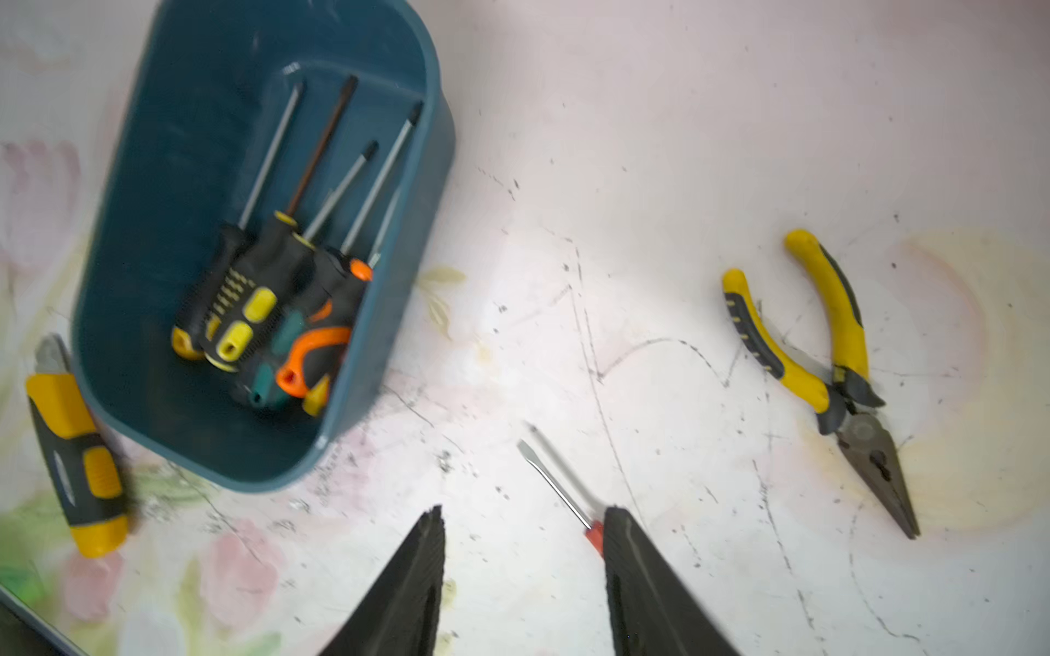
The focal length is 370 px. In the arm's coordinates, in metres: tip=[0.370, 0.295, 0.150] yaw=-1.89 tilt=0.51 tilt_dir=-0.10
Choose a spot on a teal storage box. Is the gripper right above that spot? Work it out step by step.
Teal storage box: pixel (227, 58)
Spot straight below the gripper: (549, 417)
Gap right in the image: about -0.190 m
Gap up in the image: about 0.201 m
Image right, in the arm's axes = (cos(yaw), sin(yaw)) = (cos(-1.89), sin(-1.89)) = (-0.314, -0.949)
Image up, in the arm's axes = (-sin(yaw), cos(yaw)) = (0.949, -0.314)
Move = gap right * image right + gap up * image up = -0.190 * (-0.314, -0.949) + 0.201 * (0.949, -0.314) = (0.250, 0.117) m
Goal = tip + move = (0.370, 0.295) + (0.250, 0.117) = (0.620, 0.412) m
Length of the move = sqrt(0.250^2 + 0.117^2) = 0.276 m
Lined up (within 0.02 m)? 0.276 >= 0.02, so no
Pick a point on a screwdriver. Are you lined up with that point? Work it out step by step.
Screwdriver: pixel (191, 320)
Spot straight below the gripper: (549, 417)
Gap right in the image: about -0.227 m
Gap up in the image: about 0.056 m
Image right, in the arm's axes = (cos(yaw), sin(yaw)) = (cos(-1.89), sin(-1.89)) = (-0.314, -0.949)
Image up, in the arm's axes = (-sin(yaw), cos(yaw)) = (0.949, -0.314)
Move = gap right * image right + gap up * image up = -0.227 * (-0.314, -0.949) + 0.056 * (0.949, -0.314) = (0.124, 0.198) m
Goal = tip + move = (0.370, 0.295) + (0.124, 0.198) = (0.494, 0.493) m
Length of the move = sqrt(0.124^2 + 0.198^2) = 0.234 m
Lined up (within 0.02 m)? 0.234 >= 0.02, so no
